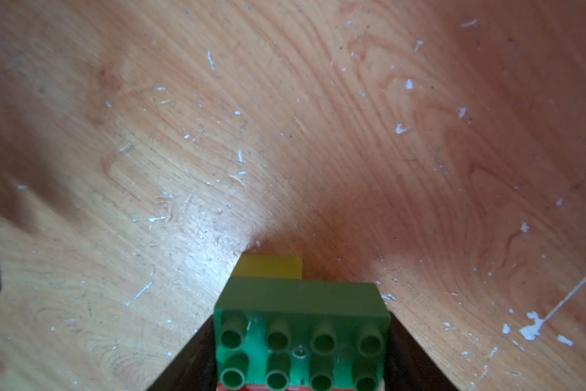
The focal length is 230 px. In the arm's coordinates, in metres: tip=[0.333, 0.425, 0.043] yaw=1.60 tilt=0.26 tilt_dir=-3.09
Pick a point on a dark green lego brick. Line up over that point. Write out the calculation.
Dark green lego brick: at (302, 333)
Spot straight below the gripper: (303, 325)
Gap right in the image ≈ -0.001 m
Gap up in the image ≈ 0.010 m, ignoring height (the point only appears below the landing spot because of the viewpoint)
Image right, in the arm's axes = (cos(yaw), sin(yaw)) = (cos(1.60), sin(1.60)) = (-0.029, 1.000)
Image up, in the arm's axes = (-sin(yaw), cos(yaw)) = (-1.000, -0.029)
Move = gap right * image right + gap up * image up = -0.001 * (-0.029, 1.000) + 0.010 * (-1.000, -0.029) = (-0.010, -0.001) m
Goal = tip + move = (0.333, 0.425) + (-0.010, -0.001) = (0.323, 0.424) m
Distance to move = sqrt((-0.010)^2 + (-0.001)^2) = 0.010 m
Lined up before moving (within 0.02 m)? 0.010 < 0.02, so yes
